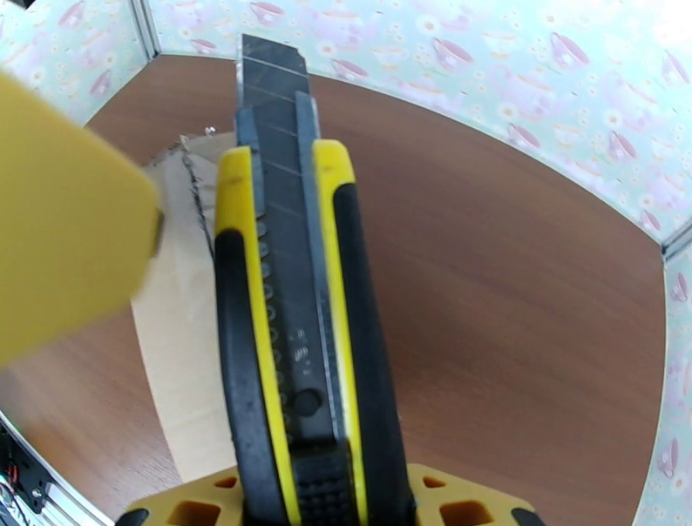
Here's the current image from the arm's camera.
Q: I'm wondering how far the yellow-and-black utility knife @ [298, 329] is from the spot at [449, 496]. Report lengths in m.
A: 0.046 meters
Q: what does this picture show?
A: it shows a close-up of a box cutter with its blade extended, over a brown surface with pastel patterned walls around it.
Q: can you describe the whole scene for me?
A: a yellow and black utility knife with its blade out is held up close to the camera, above a brown wood-look surface. a piece of tan cardboard or paper lies behind it, and a blurry yellow object sticks in from the left. the walls around the surface have a pale pattern of teacups and teapots.
Q: I want to know how far the yellow-and-black utility knife @ [298, 329] is from the camera. Report lengths in m.
A: 0.066 meters
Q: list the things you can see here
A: a utility knife, a piece of tan cardboard or paper, a blurry yellow object, yellow gripper parts, a brown wood-look surface, patterned walls and some wires in the corner.
Q: Range to the point @ [176, 347] in m?
A: 0.189 meters
